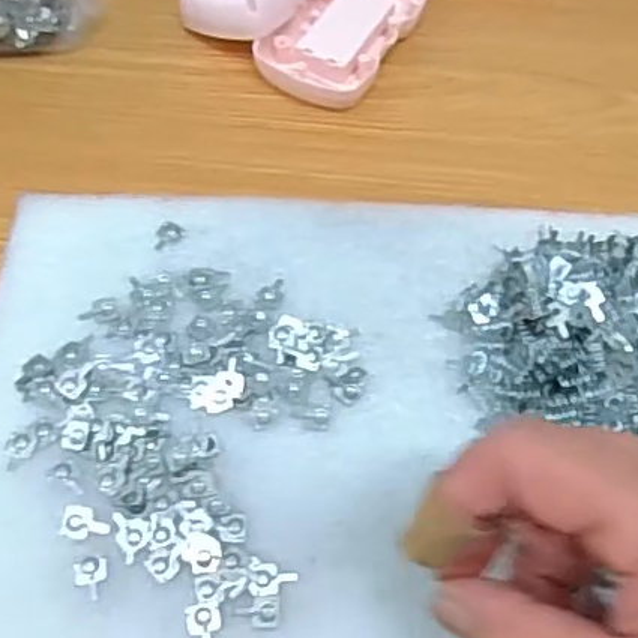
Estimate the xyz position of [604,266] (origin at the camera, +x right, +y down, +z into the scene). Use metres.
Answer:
(0.109, -0.020, 0.329)

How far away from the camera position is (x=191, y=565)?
0.909ft

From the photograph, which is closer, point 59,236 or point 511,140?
point 59,236

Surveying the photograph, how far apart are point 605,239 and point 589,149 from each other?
0.064 meters

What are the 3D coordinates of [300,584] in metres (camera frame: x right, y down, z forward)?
(-0.006, 0.084, 0.276)

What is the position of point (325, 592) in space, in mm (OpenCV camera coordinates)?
(2, 86, 275)

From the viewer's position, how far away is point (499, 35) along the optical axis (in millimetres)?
419

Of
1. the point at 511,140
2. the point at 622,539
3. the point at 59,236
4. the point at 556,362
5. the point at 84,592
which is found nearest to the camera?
the point at 622,539

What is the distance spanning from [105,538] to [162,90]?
20.6 cm

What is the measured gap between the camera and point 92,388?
306mm

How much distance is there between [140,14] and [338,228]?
0.163 m

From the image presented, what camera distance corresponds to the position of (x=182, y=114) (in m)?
0.386

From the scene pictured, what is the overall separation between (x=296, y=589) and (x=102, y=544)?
6.4 centimetres

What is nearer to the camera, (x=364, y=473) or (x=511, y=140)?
(x=364, y=473)

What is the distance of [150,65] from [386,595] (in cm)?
26.0

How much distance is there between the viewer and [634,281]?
1.080 feet

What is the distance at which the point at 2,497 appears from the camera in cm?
28.6

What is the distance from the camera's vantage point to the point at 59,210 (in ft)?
1.143

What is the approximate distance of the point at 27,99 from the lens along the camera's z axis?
0.382 m

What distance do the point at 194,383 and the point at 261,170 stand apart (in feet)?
0.353

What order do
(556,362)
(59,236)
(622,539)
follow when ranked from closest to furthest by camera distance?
(622,539) < (556,362) < (59,236)

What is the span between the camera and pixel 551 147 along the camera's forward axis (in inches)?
15.18

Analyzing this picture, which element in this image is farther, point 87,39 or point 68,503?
point 87,39
